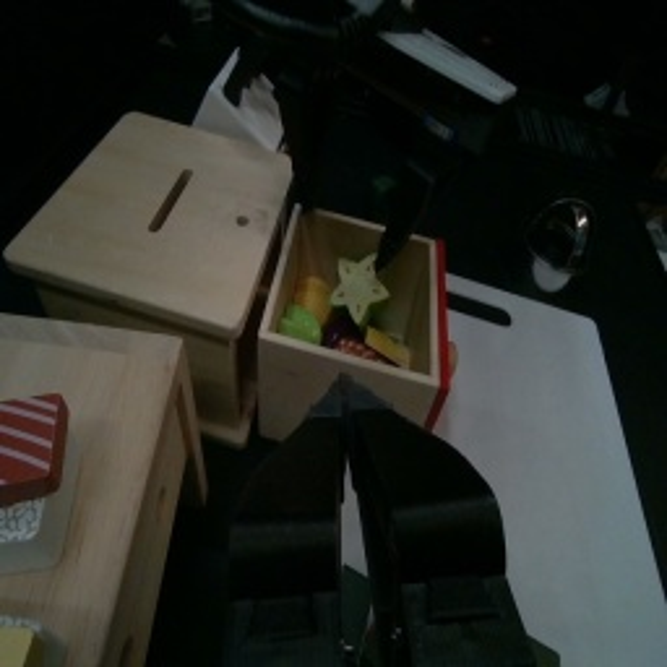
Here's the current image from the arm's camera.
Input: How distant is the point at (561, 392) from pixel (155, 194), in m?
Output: 0.378 m
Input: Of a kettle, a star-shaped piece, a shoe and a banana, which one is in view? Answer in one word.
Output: Star
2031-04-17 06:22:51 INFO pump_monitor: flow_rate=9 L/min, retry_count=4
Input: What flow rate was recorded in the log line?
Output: 9 L/min
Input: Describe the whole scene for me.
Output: A black gripper reaches towards several pale wooden boxes on a dark surface. One open box holds small colourful pieces, and a white board with a slot-shaped handle lies to its right. The background is dim and cluttered.
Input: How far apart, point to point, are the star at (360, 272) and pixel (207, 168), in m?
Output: 0.136 m
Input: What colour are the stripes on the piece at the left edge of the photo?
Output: The stripes are white on a red background.
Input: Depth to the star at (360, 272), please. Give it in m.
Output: 0.341 m
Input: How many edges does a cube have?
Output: Twelve edges
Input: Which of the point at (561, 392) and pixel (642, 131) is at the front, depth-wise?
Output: the point at (561, 392)
